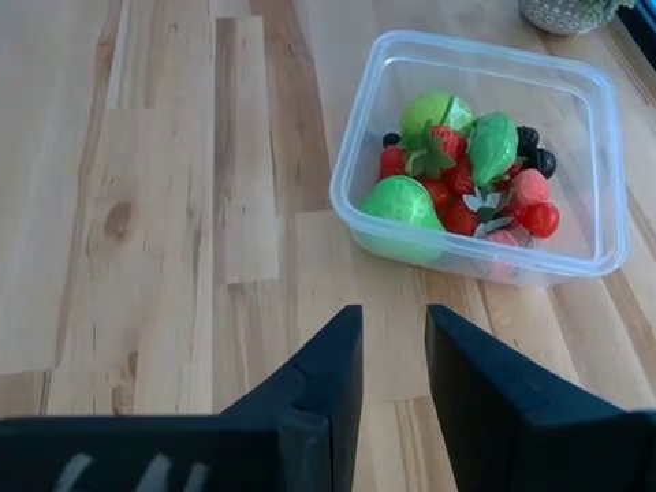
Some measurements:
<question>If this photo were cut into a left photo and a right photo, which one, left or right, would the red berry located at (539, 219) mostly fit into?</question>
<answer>right</answer>
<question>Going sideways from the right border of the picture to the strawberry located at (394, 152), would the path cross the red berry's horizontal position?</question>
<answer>yes</answer>
